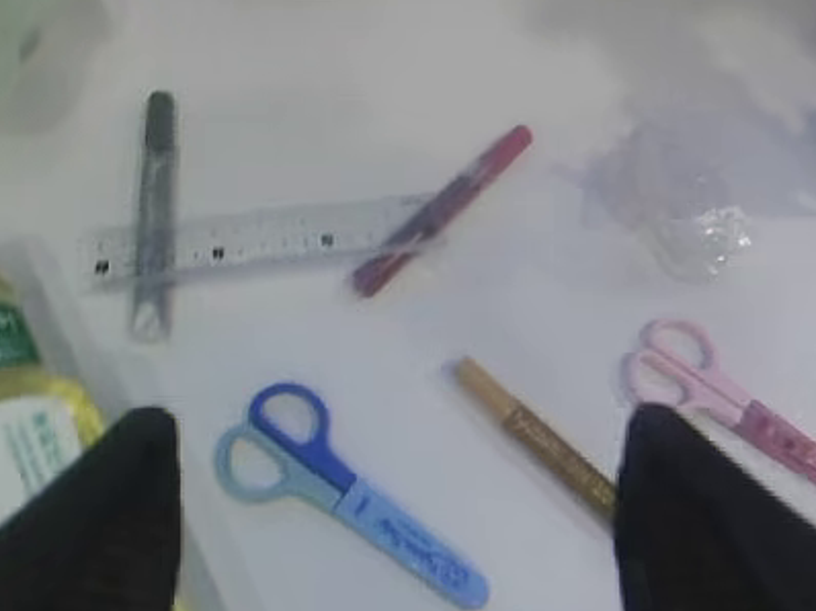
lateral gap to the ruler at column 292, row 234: 1.8 in left
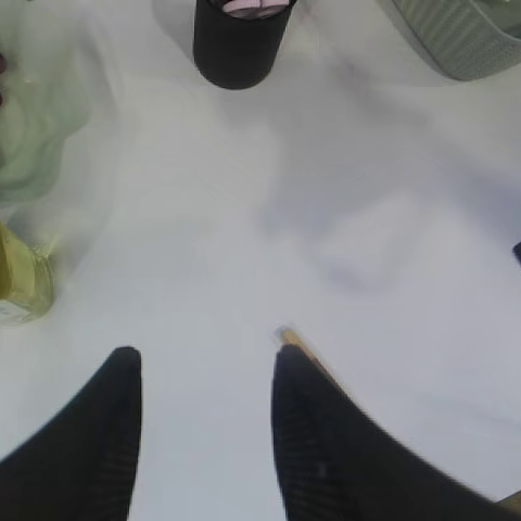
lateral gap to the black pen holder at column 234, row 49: 1.0 in right
